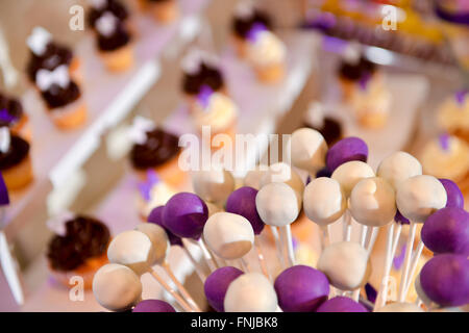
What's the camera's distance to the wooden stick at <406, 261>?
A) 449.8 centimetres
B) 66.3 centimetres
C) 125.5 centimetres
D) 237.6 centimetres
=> B)
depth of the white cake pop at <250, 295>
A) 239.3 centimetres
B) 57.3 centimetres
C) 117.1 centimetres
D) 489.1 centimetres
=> B)
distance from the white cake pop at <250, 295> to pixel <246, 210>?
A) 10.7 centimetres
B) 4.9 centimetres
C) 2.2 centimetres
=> A)
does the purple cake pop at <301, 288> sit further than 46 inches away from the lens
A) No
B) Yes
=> A)
